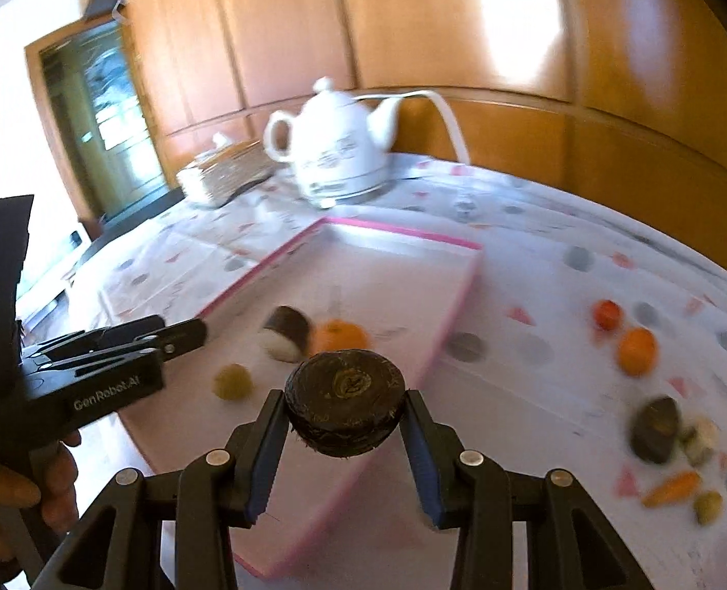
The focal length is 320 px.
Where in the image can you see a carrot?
(671, 489)

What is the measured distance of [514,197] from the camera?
1.332 feet

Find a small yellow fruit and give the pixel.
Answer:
(708, 507)

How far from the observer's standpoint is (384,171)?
0.46 m

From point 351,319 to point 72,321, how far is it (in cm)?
44.6

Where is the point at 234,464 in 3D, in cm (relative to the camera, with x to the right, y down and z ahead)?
(-3.3, 4.4, 6.9)

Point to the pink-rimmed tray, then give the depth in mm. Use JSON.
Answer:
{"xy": [406, 288], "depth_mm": 281}

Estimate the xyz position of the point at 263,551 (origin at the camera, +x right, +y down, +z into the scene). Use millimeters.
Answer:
(-52, 138, 122)

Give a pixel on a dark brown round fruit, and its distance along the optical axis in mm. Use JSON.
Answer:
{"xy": [344, 400], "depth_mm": 100}

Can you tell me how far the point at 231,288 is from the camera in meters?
0.27

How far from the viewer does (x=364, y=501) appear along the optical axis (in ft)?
0.48

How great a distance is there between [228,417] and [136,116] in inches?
176.33

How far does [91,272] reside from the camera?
1.492ft

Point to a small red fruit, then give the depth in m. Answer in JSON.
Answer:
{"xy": [607, 312], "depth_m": 0.215}

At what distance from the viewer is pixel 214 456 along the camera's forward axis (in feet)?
0.23

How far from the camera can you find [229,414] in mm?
196

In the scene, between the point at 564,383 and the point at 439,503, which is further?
the point at 564,383

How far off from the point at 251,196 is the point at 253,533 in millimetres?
557

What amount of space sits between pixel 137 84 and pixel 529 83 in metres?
2.86

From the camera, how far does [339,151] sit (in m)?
0.40

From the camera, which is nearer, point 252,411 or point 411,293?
point 252,411

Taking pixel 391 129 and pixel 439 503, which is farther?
pixel 391 129
